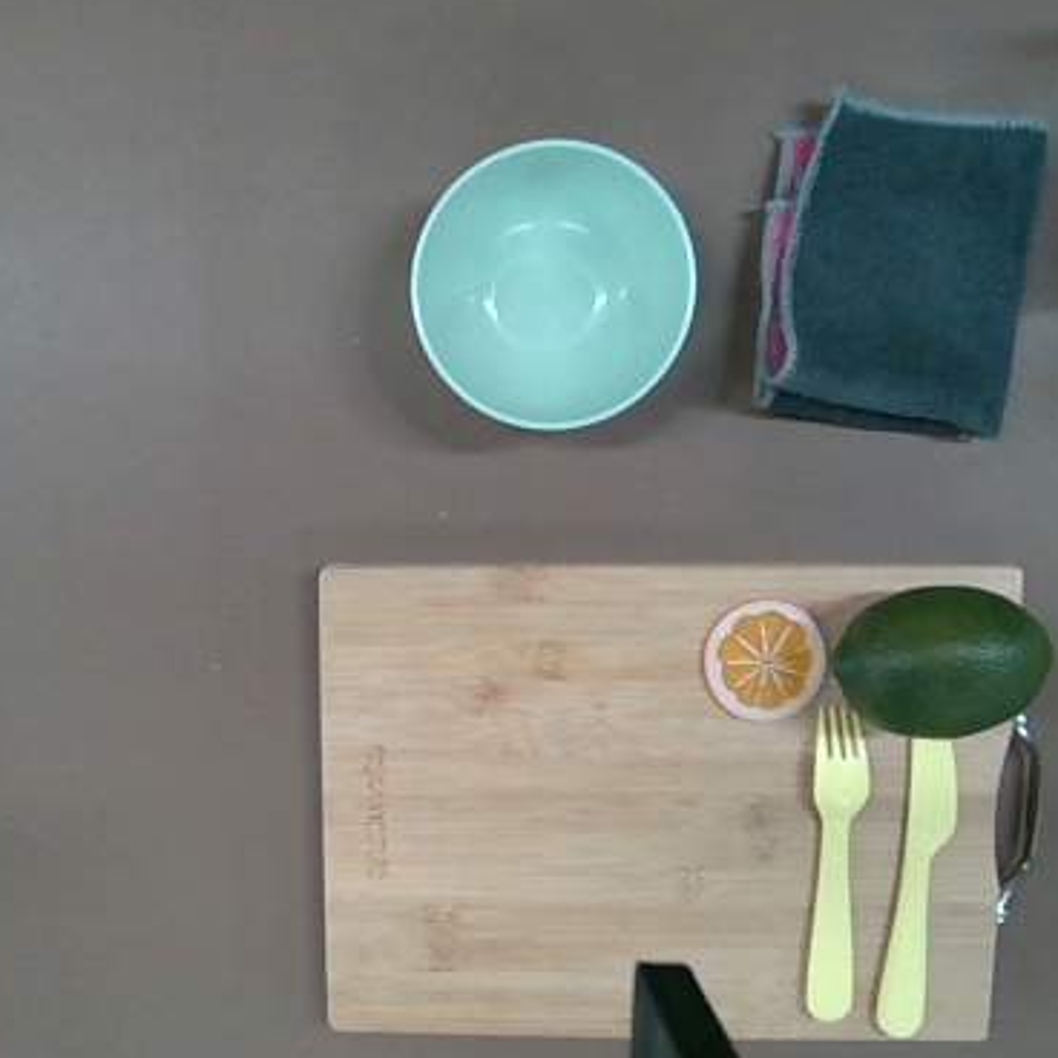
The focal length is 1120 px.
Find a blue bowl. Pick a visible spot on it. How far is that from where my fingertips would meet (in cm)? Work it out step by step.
Where the fingertips would meet: at (316, 990), depth ~ 16.4 cm
Blue bowl: at (550, 291), depth ~ 51.2 cm
Ahead = object depth - fingertip depth = 51.2 - 16.4 = 34.8 cm
Right of the fingertips ~ 8.5 cm
Down from the fingertips ~ -19.5 cm
Distance = sqrt(ahead**2 + right**2 + down**2) = sqrt(34.8**2 + 8.5**2 + (-19.5)**2) = 40.8 cm
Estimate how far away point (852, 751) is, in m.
0.523
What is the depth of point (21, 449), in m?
0.552
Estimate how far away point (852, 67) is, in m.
0.505
